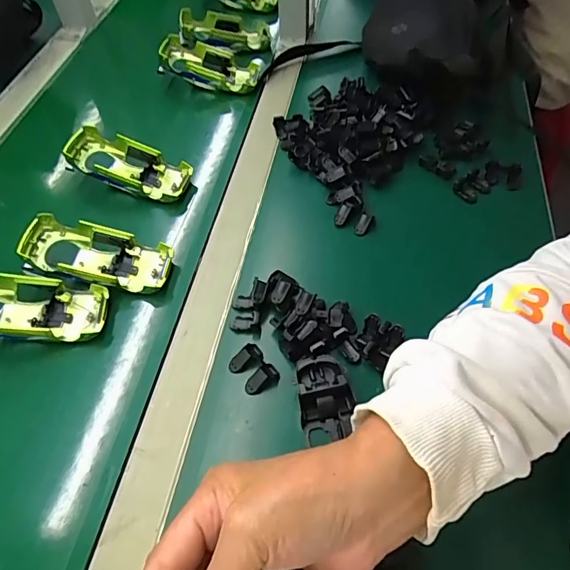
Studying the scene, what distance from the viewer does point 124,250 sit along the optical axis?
448mm

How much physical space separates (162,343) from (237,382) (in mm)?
82

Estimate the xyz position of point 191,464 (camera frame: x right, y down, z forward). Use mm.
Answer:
(-70, 134, 337)

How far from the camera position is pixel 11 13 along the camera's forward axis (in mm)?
639

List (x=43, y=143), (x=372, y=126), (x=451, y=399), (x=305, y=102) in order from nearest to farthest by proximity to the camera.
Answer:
(x=451, y=399) → (x=372, y=126) → (x=305, y=102) → (x=43, y=143)

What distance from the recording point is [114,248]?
0.452 metres

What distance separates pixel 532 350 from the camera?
0.246 m

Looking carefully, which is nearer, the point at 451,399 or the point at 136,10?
the point at 451,399

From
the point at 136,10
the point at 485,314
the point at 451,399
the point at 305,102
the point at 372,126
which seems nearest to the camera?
the point at 451,399

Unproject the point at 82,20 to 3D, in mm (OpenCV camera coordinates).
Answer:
(-319, -416, 711)

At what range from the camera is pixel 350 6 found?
2.668 feet

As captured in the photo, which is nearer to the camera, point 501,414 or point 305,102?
point 501,414

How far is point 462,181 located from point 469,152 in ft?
0.178

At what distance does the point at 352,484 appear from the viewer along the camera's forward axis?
0.667 feet

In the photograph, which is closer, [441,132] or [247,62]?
[441,132]

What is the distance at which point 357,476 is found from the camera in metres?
0.206

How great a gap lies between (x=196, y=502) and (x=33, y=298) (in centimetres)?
29.2

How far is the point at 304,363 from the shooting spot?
0.362 meters

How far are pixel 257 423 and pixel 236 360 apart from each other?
0.178 feet

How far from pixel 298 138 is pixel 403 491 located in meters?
0.407

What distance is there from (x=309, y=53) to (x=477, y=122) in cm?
26.8

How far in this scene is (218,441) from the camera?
34.6cm

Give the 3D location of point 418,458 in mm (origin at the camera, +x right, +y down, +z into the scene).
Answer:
(63, 82, 213)
